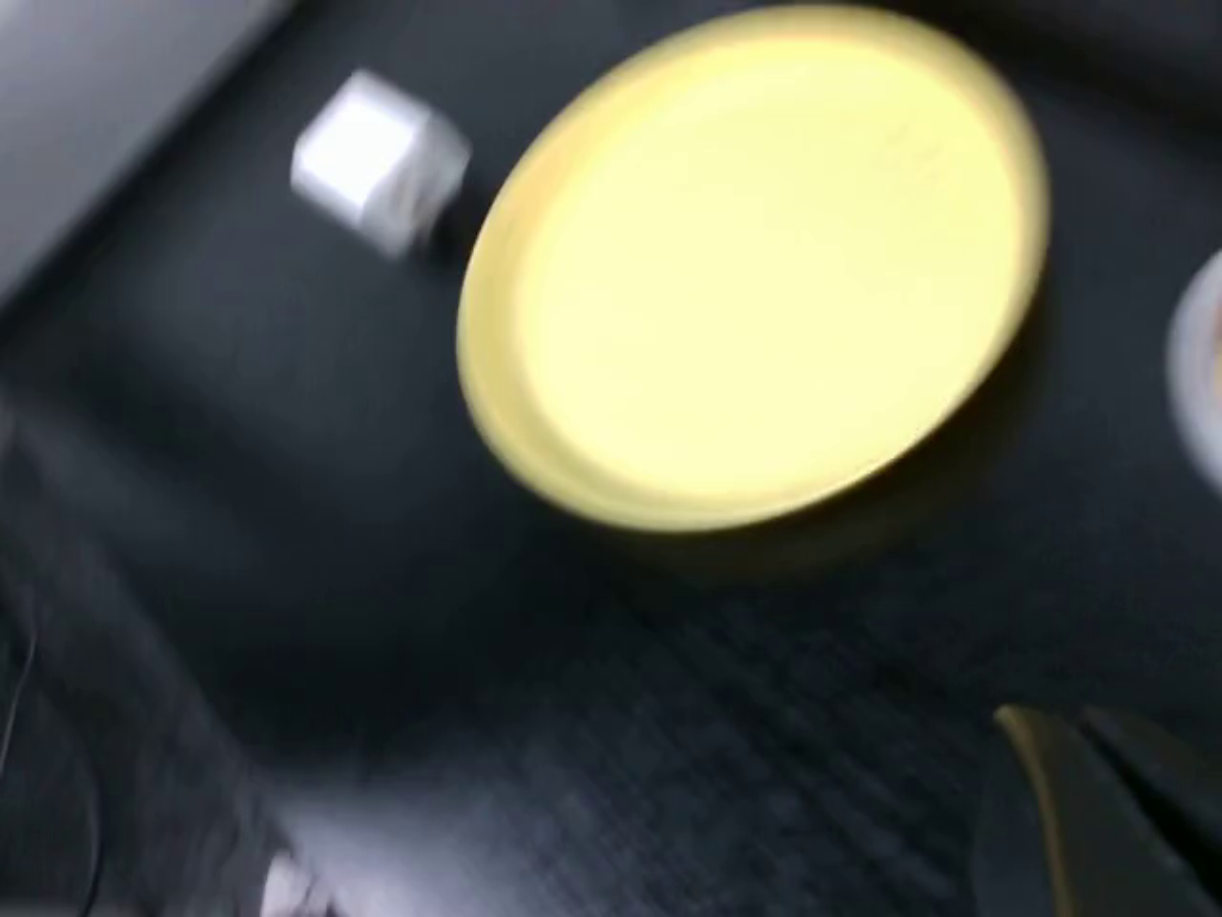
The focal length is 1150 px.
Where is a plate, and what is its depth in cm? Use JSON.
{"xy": [753, 258], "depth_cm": 38.5}
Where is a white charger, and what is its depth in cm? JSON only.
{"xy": [377, 159], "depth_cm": 43.8}
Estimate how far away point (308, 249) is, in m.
0.48
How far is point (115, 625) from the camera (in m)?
0.45
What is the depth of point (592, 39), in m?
0.46
